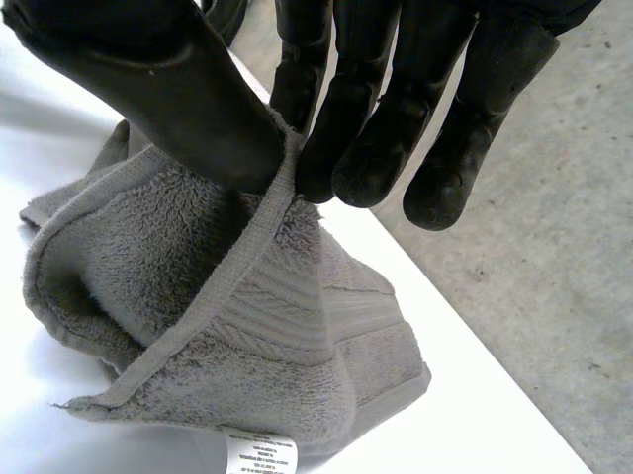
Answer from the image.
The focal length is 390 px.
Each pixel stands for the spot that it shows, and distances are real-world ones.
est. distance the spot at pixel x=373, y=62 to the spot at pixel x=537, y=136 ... 22.5 inches
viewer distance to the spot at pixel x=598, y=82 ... 21.6 inches
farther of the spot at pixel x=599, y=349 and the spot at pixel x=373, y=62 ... the spot at pixel x=599, y=349
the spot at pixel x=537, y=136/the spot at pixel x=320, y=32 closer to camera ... the spot at pixel x=320, y=32
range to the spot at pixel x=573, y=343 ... 22.7 inches
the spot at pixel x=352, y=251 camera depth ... 23.2 inches
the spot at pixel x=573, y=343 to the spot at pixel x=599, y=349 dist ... 1.3 inches
